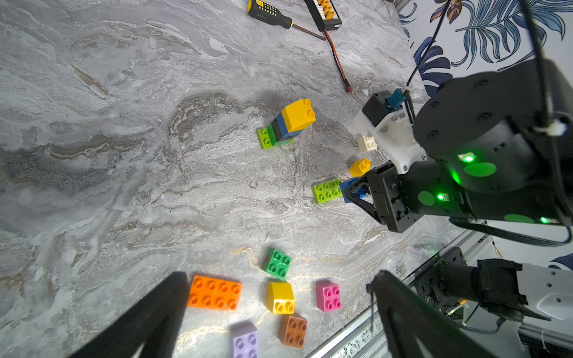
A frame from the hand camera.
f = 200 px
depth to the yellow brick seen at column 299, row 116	0.28 m
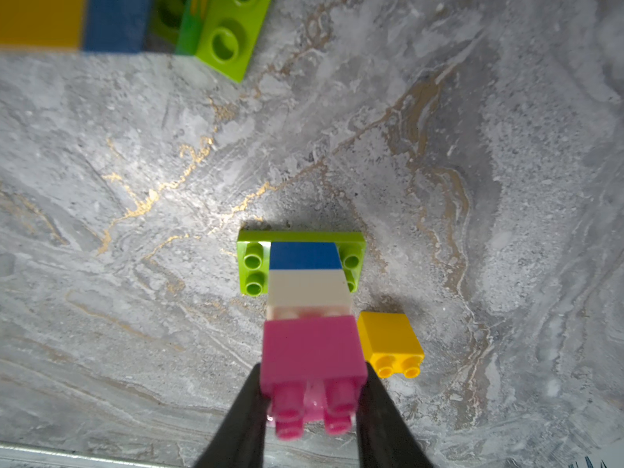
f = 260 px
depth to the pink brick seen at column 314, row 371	0.08 m
